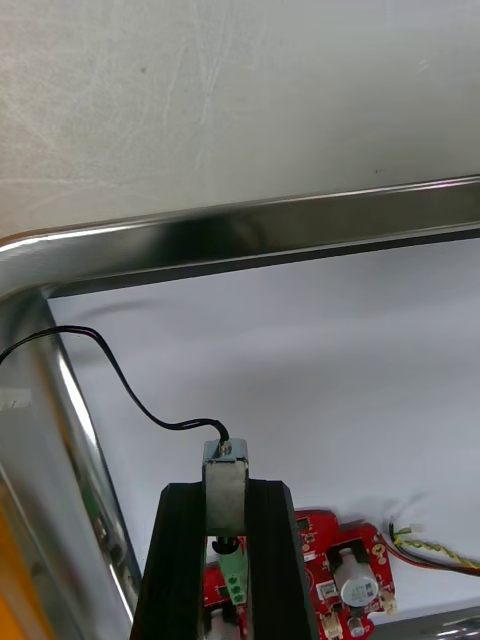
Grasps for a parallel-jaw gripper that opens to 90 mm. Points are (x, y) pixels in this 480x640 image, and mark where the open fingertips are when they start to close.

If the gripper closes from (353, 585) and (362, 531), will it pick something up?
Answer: Yes

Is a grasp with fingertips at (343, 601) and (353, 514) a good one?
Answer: Yes

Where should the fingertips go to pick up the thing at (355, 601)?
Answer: [[306, 575], [390, 544]]

